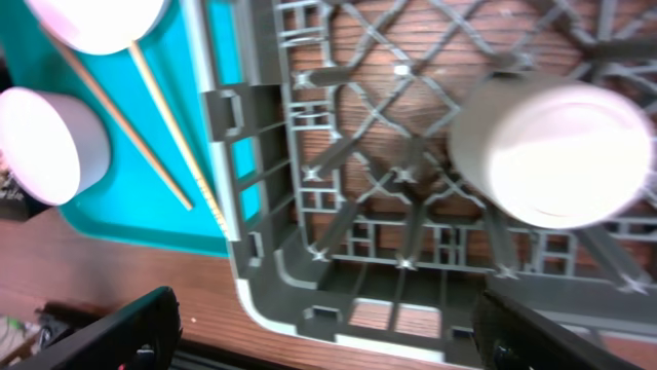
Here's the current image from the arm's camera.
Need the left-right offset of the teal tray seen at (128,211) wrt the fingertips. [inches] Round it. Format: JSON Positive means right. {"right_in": -9}
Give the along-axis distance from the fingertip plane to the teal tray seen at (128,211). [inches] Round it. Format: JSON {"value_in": 10}
